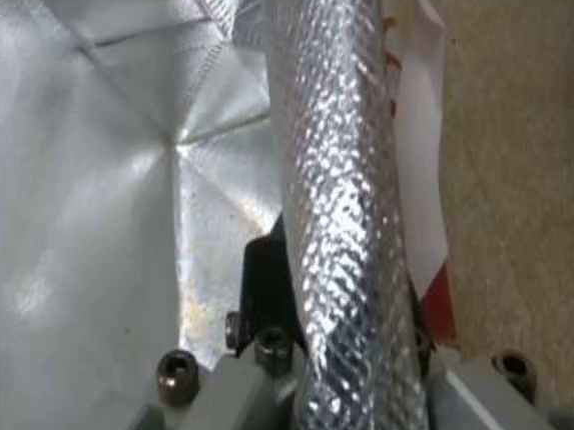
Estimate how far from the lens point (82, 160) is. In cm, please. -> approx. 25.0 cm
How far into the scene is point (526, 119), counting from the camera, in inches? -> approx. 19.9 in
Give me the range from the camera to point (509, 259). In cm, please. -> approx. 44.7 cm
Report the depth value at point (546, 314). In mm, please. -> approx. 422 mm
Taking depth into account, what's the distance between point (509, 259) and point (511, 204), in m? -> approx. 0.046 m
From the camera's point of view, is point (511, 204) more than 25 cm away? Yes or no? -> yes
